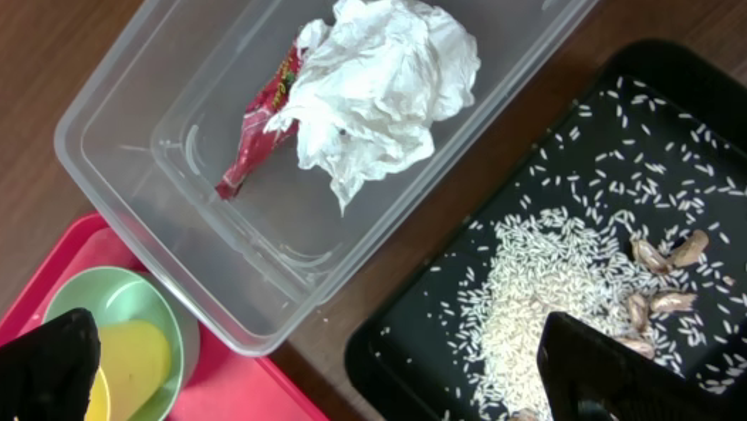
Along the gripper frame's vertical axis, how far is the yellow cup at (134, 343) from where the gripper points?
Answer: Down by 16.9cm
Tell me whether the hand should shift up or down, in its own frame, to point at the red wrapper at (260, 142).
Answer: Down
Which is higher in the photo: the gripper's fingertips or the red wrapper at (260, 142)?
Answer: The red wrapper at (260, 142)
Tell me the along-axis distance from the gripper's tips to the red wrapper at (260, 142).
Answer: 23.3cm
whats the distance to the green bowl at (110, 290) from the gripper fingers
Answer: 29.8cm
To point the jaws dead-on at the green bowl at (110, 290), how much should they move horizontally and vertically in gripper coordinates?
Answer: Left by 15.6cm, down by 15.7cm
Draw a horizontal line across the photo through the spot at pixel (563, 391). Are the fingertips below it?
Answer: No
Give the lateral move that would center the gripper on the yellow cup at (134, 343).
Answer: Left by 12.6cm
